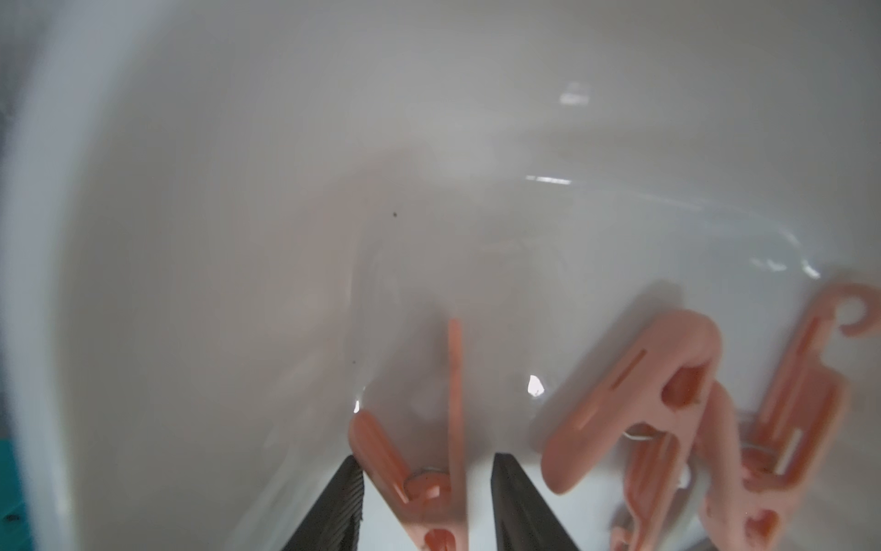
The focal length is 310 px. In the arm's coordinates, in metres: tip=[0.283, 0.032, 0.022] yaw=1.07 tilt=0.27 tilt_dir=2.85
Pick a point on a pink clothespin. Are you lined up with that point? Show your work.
Pink clothespin: at (429, 481)
Where the gripper would land: (428, 468)
Offset right in the picture: about 0.000 m
Offset up in the picture: about -0.002 m
Picture right, in the arm's axes = (cos(yaw), sin(yaw)) = (cos(1.07), sin(1.07)) = (0.480, 0.877)
Picture up, in the arm's axes = (-sin(yaw), cos(yaw)) = (-0.877, 0.480)
Move = offset right * picture right + offset up * picture up = 0.000 * (0.480, 0.877) + (-0.002) * (-0.877, 0.480) = (0.002, -0.001) m
Target = tip + move = (0.283, 0.032) + (0.002, -0.001) = (0.285, 0.031) m
Distance to move = sqrt(0.002^2 + (-0.001)^2) = 0.002 m
Lined up (within 0.02 m)? 0.002 < 0.02, so yes
